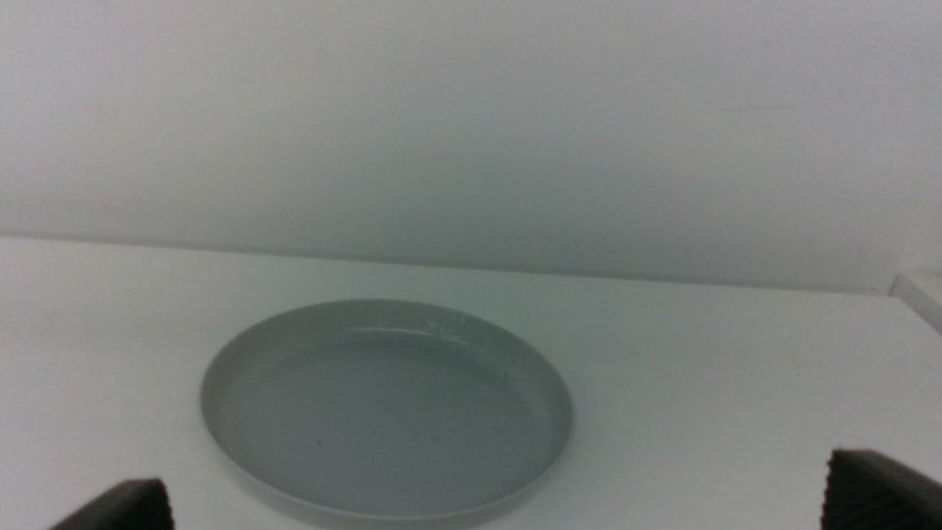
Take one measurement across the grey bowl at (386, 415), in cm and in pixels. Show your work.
Real span ~ 18.8 cm
Edge pixels: (203, 416), (572, 416)
Span in pixels = 572 - 203 = 369 px
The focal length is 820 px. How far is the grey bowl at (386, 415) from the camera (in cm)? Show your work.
Distance = focal length * real span / span in pixels = 820 * 18.8 / 369 = 41.8 cm
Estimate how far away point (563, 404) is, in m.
0.443
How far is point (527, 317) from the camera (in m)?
0.544
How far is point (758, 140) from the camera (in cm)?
61.9
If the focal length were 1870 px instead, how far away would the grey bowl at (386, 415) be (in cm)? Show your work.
Distance = focal length * real span / span in pixels = 1870 * 18.8 / 369 = 95.3 cm
